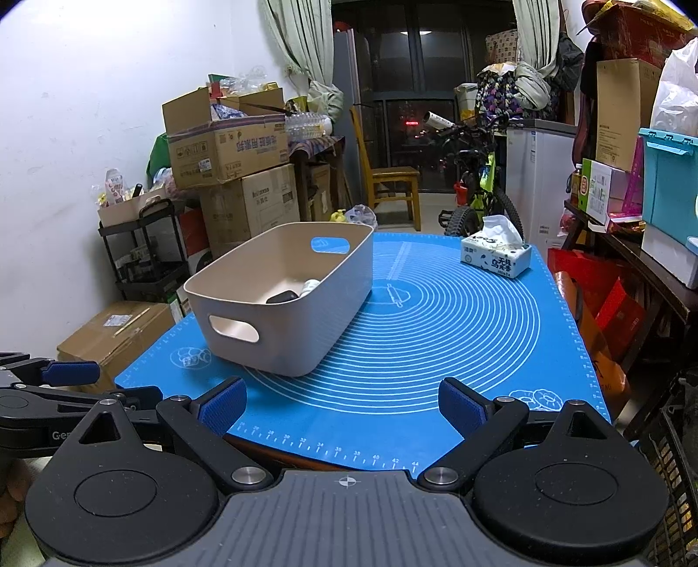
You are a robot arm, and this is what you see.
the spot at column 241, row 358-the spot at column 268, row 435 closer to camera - the spot at column 268, row 435
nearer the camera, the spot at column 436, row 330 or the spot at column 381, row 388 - the spot at column 381, row 388
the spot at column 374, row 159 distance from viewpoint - 3.034 meters
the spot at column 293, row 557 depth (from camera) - 0.038 meters
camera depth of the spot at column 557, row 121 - 1.662 meters
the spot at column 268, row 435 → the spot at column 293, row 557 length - 0.324 meters
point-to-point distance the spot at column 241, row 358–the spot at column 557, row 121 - 2.467 meters
